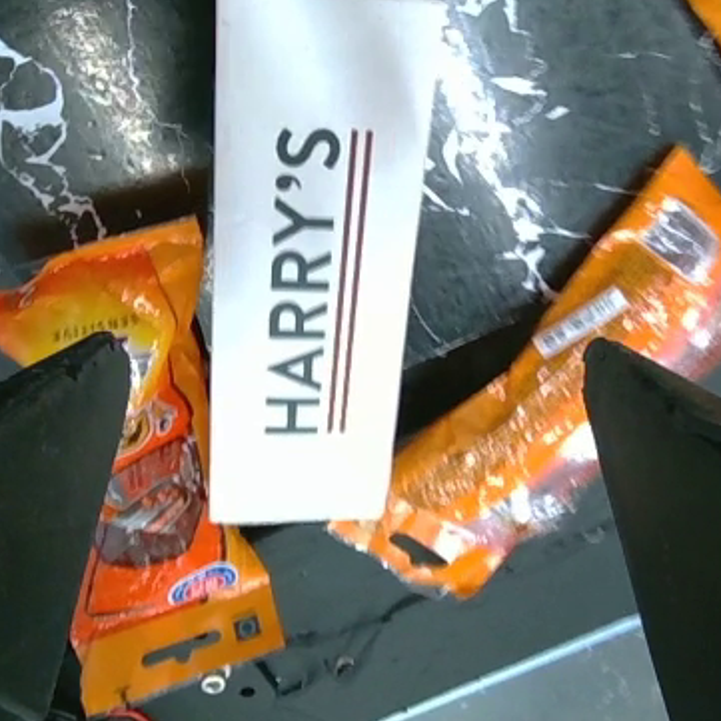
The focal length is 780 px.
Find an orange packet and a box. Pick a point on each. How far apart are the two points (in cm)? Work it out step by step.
Orange packet: at (174, 578), depth ≈ 26.6 cm
Box: at (324, 64), depth ≈ 19.6 cm
Difference in the image plane ≈ 16.8 cm
Depth difference = 26.6 - 19.6 = 7.0 cm
Distance = √(difference in the image plane² + depth difference²) = √(16.8² + 7.0²) = 18.2 cm
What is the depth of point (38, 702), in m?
0.11
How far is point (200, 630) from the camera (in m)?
0.31
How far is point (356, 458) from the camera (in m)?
0.24
